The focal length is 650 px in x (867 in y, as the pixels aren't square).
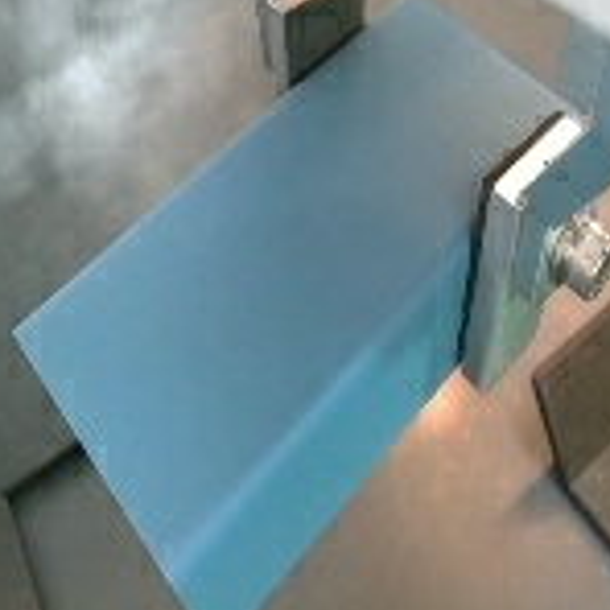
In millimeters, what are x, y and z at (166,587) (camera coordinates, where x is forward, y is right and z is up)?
(271, -58, -90)

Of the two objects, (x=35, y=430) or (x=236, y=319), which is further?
(x=35, y=430)

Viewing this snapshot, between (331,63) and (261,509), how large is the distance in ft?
0.28

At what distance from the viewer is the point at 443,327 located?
5.33 inches

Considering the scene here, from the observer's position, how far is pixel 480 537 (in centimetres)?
26.4

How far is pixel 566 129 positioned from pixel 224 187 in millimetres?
69

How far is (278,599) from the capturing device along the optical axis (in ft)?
0.86

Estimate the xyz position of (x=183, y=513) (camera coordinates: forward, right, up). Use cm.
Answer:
(10.6, -2.0, -2.6)

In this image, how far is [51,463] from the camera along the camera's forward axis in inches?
12.10

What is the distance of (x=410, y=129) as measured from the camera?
145 millimetres

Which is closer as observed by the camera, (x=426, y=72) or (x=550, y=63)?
(x=426, y=72)

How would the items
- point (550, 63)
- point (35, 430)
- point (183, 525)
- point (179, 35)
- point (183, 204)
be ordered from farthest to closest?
point (550, 63) → point (179, 35) → point (35, 430) → point (183, 204) → point (183, 525)

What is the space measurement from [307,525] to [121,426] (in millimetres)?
38

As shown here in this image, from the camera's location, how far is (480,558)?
0.849 ft

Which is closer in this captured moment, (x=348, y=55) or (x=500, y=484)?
(x=348, y=55)

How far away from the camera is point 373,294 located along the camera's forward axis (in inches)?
4.89

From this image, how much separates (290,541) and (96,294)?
5.2cm

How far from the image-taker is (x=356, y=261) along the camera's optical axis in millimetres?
128

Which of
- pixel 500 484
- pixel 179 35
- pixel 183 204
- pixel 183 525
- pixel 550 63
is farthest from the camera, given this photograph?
pixel 550 63

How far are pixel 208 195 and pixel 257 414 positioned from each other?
4.3 centimetres

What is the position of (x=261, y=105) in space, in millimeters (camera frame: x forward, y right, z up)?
(341, -21, 76)

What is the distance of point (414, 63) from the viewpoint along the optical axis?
154 mm
